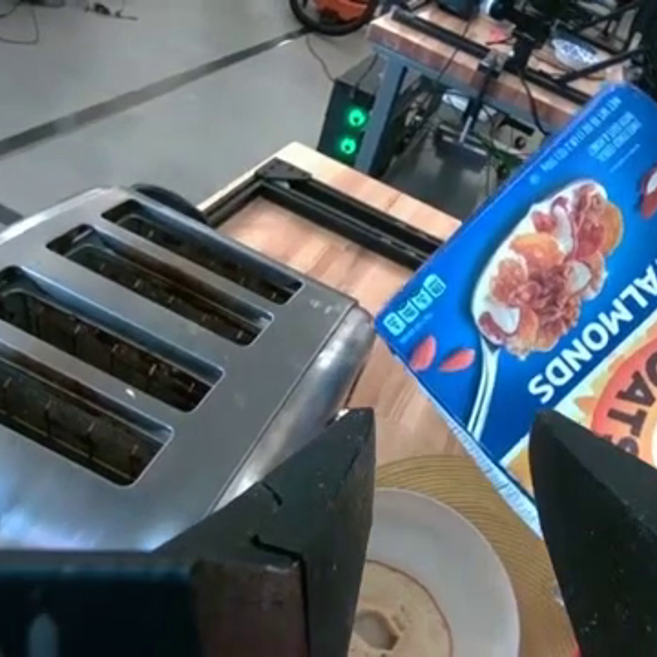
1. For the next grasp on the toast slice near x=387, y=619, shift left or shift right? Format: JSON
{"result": "left"}
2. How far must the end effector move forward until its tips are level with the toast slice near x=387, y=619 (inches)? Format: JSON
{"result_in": 9.1}
